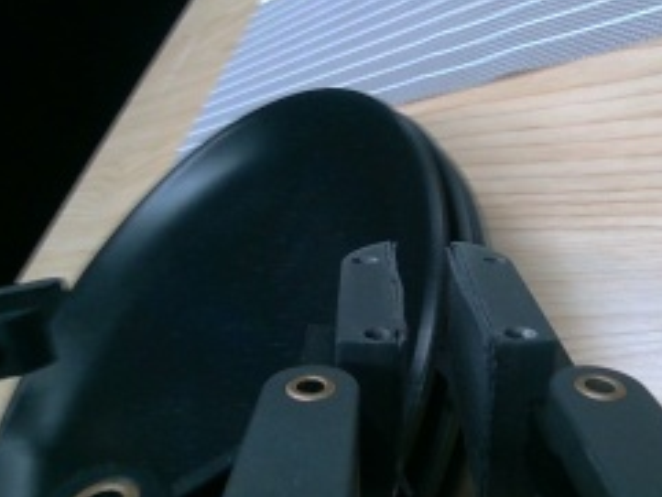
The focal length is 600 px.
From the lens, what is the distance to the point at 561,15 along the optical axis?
0.217 metres

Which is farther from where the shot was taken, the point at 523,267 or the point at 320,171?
the point at 320,171

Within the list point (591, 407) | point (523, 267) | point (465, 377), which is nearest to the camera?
point (591, 407)

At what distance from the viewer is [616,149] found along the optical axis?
169mm

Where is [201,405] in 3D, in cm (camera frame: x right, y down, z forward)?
(-4.7, 5.7, 22.1)

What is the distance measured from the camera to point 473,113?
22.3 cm

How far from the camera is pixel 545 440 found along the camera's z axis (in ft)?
0.225

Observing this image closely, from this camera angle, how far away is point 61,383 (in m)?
0.256

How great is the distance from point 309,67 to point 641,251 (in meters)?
0.243

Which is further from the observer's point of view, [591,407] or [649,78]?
[649,78]

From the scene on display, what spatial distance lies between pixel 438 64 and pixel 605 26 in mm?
75

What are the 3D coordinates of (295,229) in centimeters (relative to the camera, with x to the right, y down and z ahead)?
(-1.2, -0.7, 21.5)

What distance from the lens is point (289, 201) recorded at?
21.9 centimetres

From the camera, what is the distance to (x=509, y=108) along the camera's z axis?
21.1cm

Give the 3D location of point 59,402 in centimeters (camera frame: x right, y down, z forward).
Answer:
(-11.1, 6.3, 25.2)

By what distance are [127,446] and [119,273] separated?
0.251ft

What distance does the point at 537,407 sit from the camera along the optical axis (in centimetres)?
7.1

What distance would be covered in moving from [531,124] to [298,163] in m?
0.083

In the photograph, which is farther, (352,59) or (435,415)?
(352,59)

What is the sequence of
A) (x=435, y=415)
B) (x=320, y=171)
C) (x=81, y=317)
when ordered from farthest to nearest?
(x=81, y=317), (x=320, y=171), (x=435, y=415)

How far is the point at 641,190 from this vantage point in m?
0.157

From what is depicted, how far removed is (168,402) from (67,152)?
805mm
